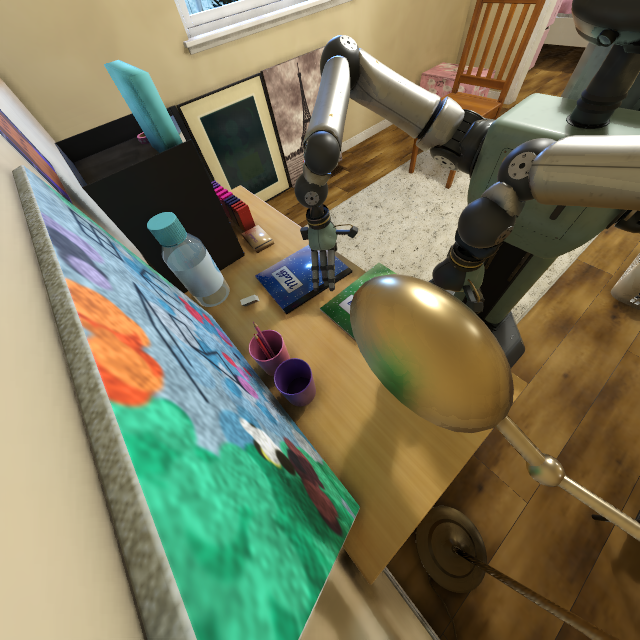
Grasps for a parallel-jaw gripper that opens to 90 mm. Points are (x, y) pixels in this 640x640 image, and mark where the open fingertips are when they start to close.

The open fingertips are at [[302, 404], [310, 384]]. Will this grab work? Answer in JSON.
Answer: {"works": false, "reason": "finger_hits_object"}

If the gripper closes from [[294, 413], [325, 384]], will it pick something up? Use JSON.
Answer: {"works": false, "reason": "slips"}

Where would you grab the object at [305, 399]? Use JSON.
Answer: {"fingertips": [[287, 406], [320, 380]]}

